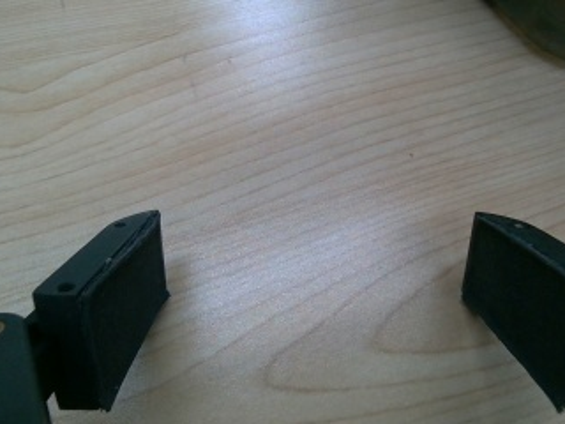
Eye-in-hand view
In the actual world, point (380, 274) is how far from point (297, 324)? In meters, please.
0.027 meters.
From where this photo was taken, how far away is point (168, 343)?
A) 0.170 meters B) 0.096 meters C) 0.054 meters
B
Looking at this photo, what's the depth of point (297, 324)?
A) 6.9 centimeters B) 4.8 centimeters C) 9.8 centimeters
C
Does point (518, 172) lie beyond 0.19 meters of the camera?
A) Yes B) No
B
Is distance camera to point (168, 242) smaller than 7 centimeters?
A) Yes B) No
B
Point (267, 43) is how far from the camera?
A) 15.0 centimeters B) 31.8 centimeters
A
